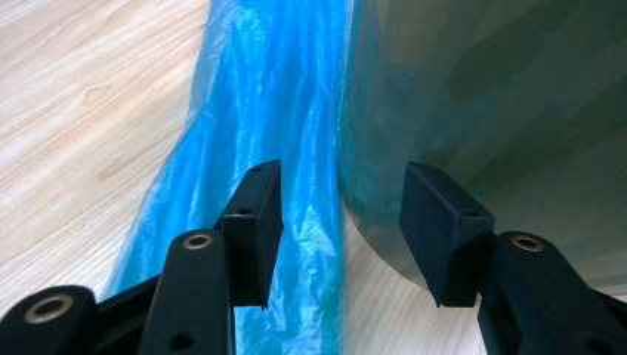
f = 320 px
* **the spot at pixel (490, 200) depth:** 96 millimeters.
* **distance between the spot at pixel (52, 117) and the spot at pixel (490, 200):** 252 millimeters.
* **front-most of the spot at pixel (156, 256), the spot at pixel (491, 332):** The spot at pixel (491, 332).
